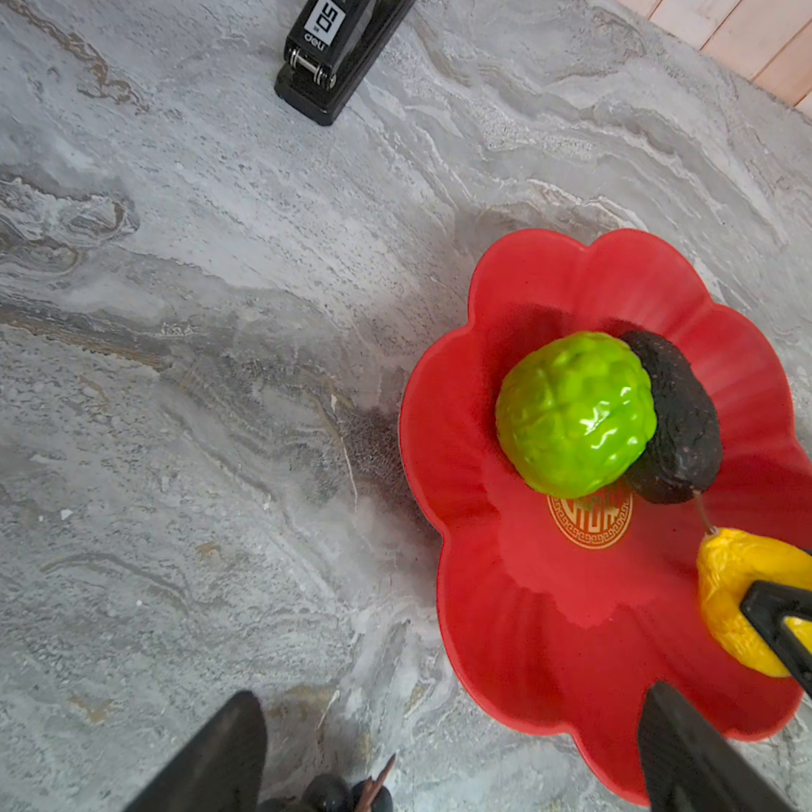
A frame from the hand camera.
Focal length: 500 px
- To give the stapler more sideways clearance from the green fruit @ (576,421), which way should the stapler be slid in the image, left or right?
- left
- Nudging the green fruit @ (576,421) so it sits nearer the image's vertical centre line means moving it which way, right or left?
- left
